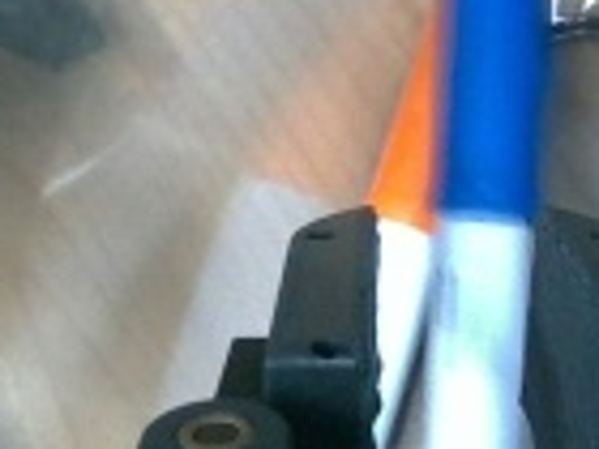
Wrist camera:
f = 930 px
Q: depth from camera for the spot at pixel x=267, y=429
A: 7 cm
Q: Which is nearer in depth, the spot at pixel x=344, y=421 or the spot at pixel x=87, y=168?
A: the spot at pixel x=344, y=421
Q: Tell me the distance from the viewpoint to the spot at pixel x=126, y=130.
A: 19 cm
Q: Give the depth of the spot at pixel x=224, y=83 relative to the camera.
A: 19 cm
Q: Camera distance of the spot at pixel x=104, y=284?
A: 19 cm
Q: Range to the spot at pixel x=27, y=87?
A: 20 cm
